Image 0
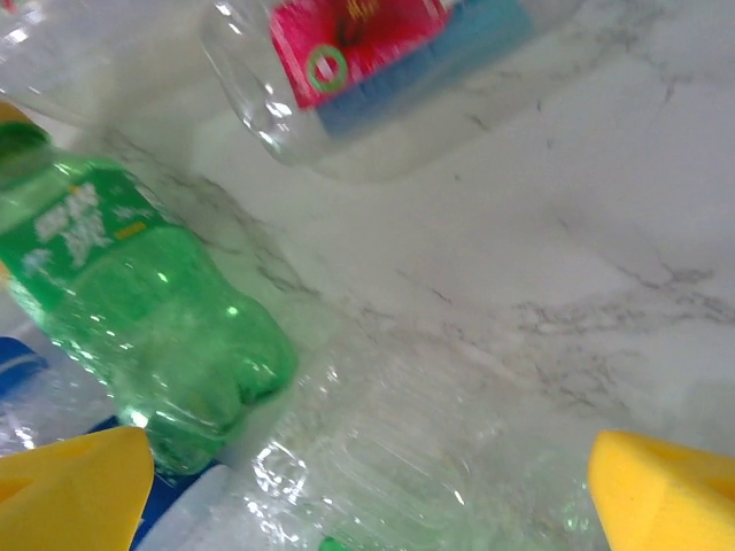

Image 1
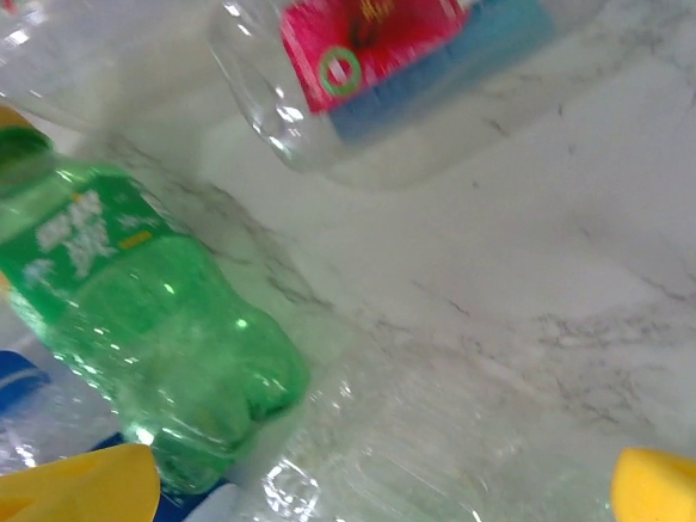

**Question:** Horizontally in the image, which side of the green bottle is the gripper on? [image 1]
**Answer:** right

